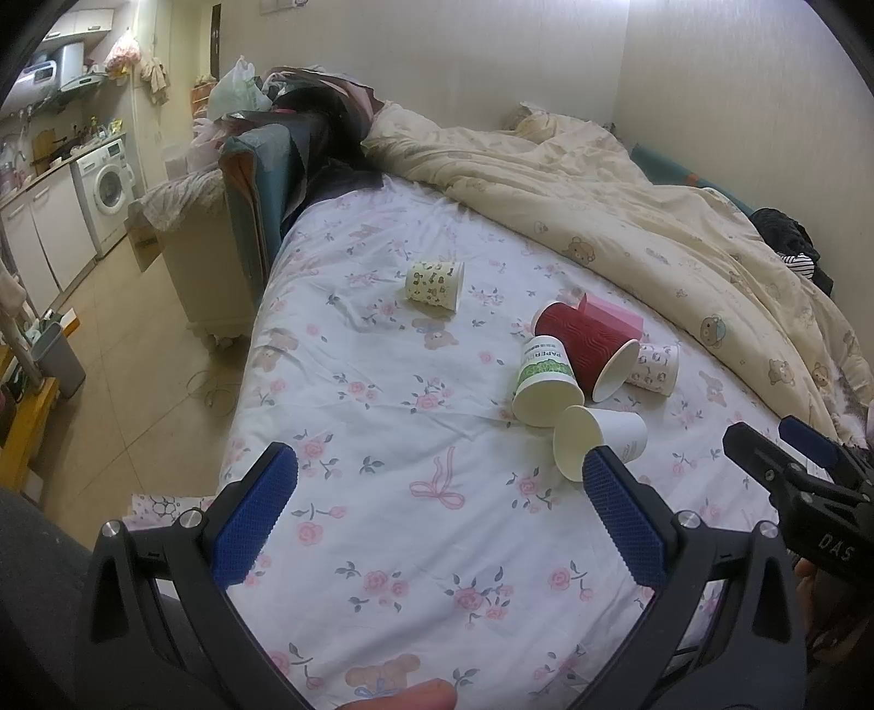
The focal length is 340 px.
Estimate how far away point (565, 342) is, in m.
0.373
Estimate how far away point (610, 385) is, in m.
0.369
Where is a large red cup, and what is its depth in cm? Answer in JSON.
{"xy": [602, 353], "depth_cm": 33.3}
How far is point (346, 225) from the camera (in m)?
0.581
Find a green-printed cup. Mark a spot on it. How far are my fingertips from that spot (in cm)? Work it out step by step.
Where the fingertips would meet: at (438, 438), depth ≈ 13.1 cm
Green-printed cup: at (547, 388), depth ≈ 31.5 cm
Forward = object depth − fingertip depth = 31.5 − 13.1 = 18.4 cm
Right of the fingertips ≈ 10.6 cm
Down from the fingertips ≈ 0.2 cm
Straight-line distance = √(forward² + right² + down²) = √(18.4² + 10.6² + 0.2²) = 21.2 cm
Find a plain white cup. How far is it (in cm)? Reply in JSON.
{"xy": [580, 427], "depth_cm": 27.9}
